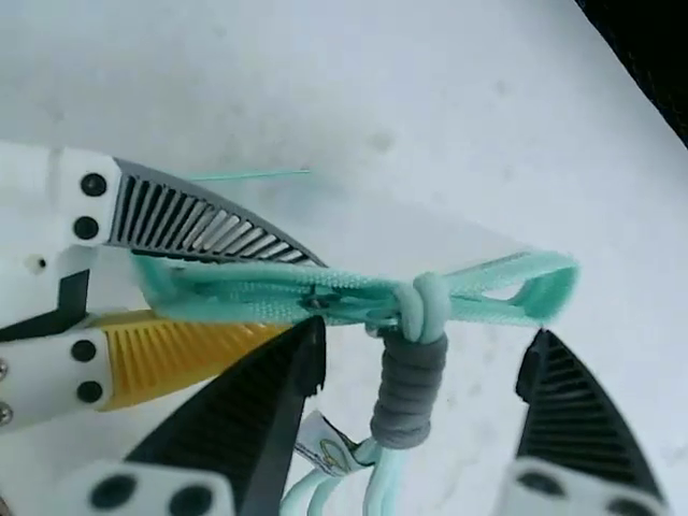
Input: What's the as-the-crow-flies distance from point (502, 67) to point (338, 294)? Use cm.
Output: about 32 centimetres
Input: What's the as-the-crow-flies distance from point (234, 298) to point (86, 232)? Use cm.
Output: about 4 centimetres
Input: What's the as-the-crow-flies distance from point (173, 387) to point (117, 495)? Use cm.
Output: about 6 centimetres
Input: For this image, determine the depth of point (86, 232). Use cm.
Output: about 11 centimetres
Input: Does the camera see point (117, 495) at a greater distance than point (416, 140)?
Output: no
Input: Estimate the depth separation of point (502, 67) relative to point (338, 294). Use cm.
Output: about 25 centimetres
Input: Need depth of point (234, 298) from the camera. Use cm.
Output: about 14 centimetres
Input: Is the separation between point (173, 387) and the camera under 8 centimetres?
Output: no
